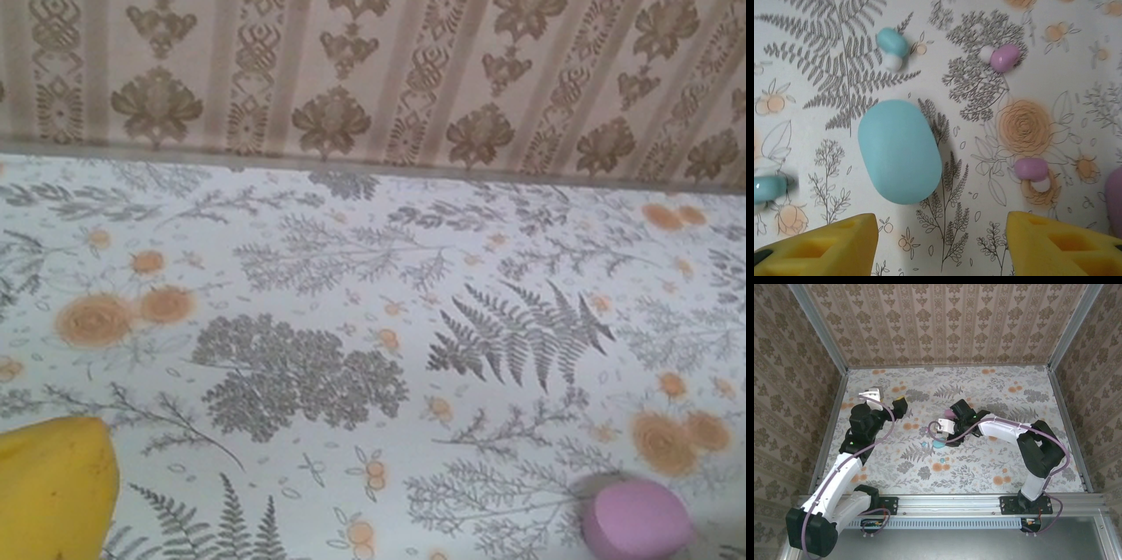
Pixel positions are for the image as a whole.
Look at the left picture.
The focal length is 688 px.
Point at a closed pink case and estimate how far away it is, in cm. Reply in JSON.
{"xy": [638, 525], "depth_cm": 37.2}
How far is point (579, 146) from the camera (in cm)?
69.1
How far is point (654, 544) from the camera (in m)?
0.37
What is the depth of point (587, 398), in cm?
46.4
